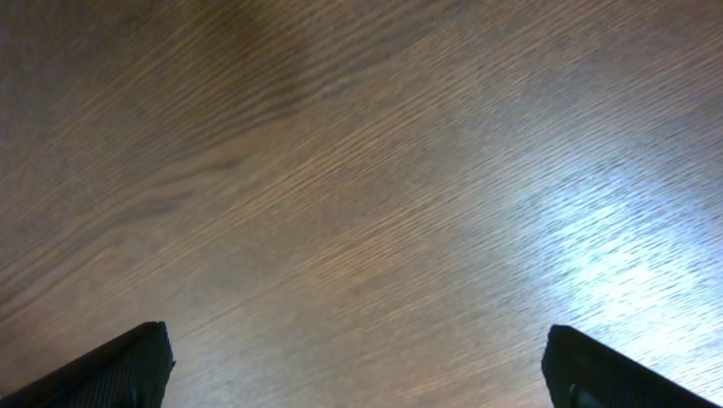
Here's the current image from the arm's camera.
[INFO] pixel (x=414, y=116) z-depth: 202 millimeters
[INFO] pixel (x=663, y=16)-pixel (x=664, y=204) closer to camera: pixel (x=663, y=16)
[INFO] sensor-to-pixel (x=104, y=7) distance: 196 millimeters
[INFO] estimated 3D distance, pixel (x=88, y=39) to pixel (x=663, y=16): 283 millimeters
